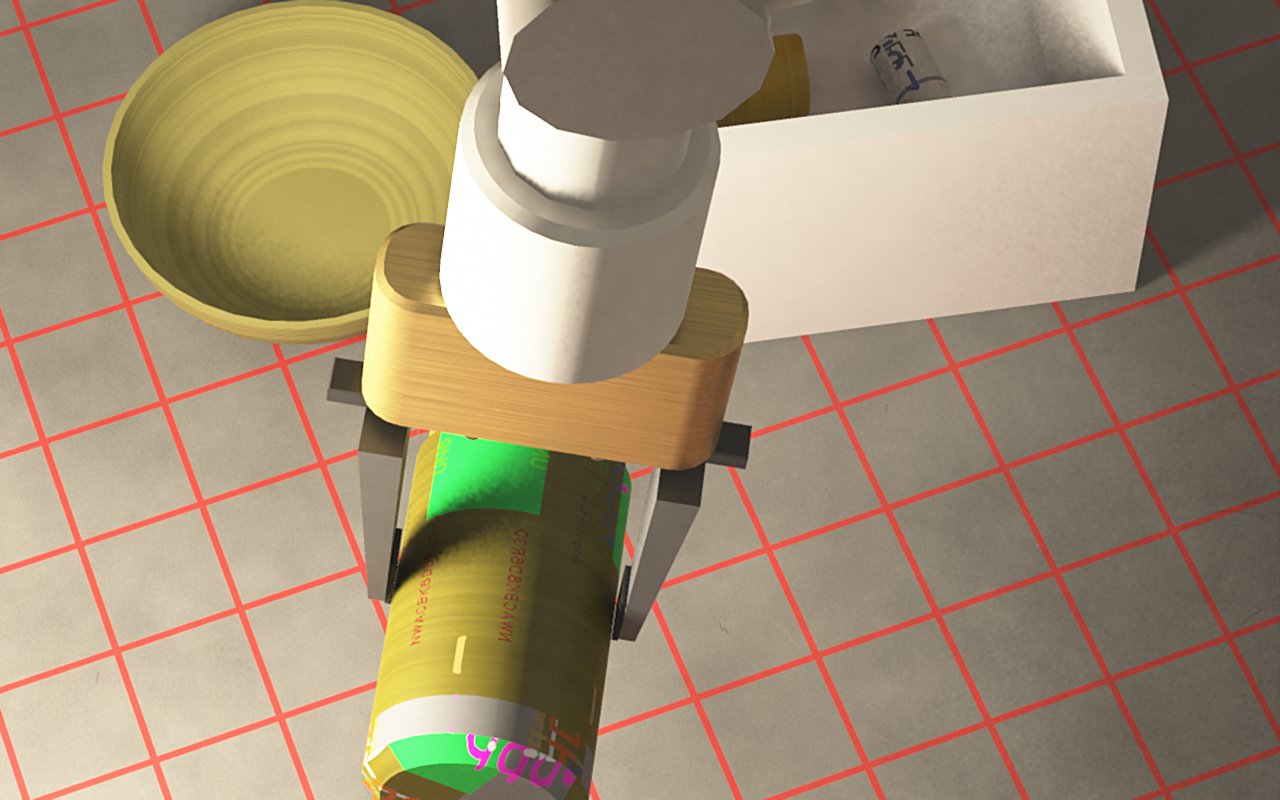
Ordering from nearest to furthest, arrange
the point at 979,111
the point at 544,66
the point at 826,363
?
the point at 544,66, the point at 979,111, the point at 826,363

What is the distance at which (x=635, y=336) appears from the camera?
93.6 cm

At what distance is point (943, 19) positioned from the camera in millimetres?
1445

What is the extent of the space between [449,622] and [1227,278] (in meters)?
0.433

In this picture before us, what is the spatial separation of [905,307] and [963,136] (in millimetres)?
106

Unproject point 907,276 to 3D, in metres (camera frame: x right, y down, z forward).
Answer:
(0.095, -0.044, 1.353)

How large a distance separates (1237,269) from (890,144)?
0.177 metres

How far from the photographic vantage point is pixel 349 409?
1.364m

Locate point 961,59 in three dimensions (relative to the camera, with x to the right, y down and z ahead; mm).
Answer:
(122, -129, 1435)

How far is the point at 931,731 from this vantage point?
129.4cm

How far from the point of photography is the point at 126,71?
1.442 meters

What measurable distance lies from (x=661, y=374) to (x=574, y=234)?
0.082 meters

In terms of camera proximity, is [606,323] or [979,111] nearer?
[606,323]

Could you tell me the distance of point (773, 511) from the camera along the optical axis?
134.0cm

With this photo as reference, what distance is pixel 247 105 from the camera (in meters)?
1.411

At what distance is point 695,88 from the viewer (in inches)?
33.34

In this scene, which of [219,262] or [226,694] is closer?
[226,694]

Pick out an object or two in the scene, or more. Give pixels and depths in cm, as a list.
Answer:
- jar (498, 625): 106.2 cm
